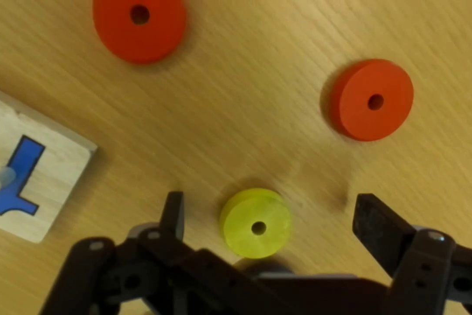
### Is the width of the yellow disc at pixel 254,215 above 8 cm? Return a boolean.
False

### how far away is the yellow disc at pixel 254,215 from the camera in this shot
15.8 cm.

